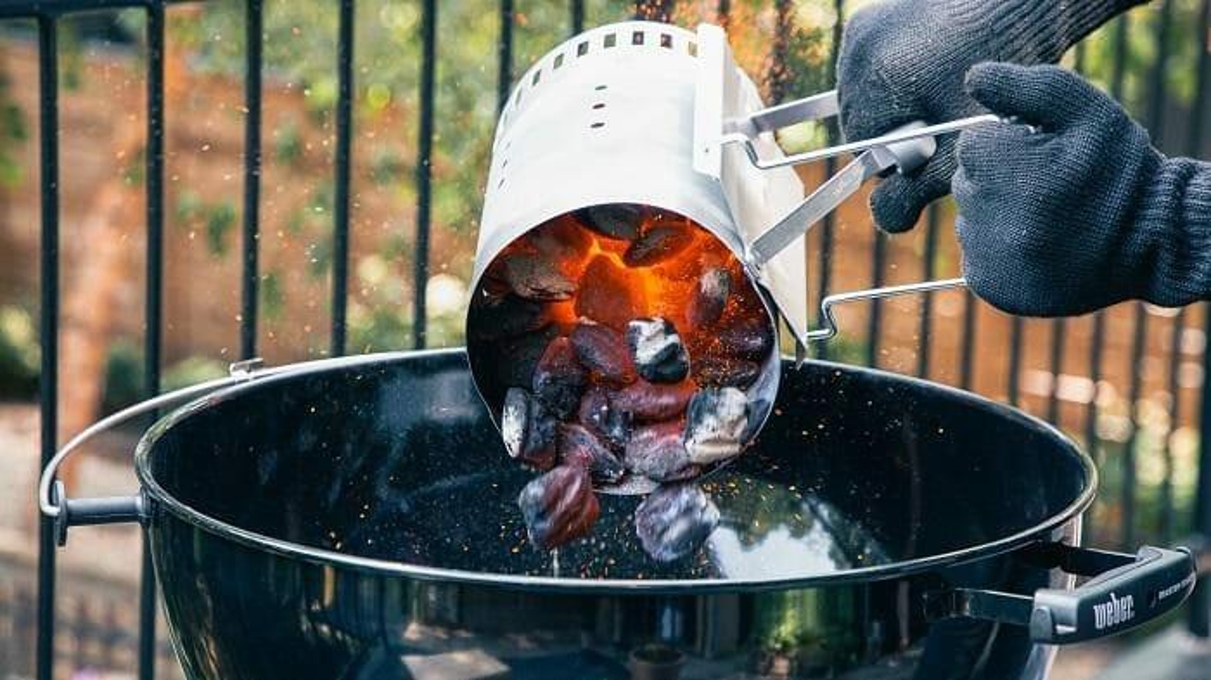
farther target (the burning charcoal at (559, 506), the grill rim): the burning charcoal
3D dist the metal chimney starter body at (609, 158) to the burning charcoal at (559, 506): 0.22 meters
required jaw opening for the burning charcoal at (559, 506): 0.06 meters
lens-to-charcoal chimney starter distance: 1.68 meters
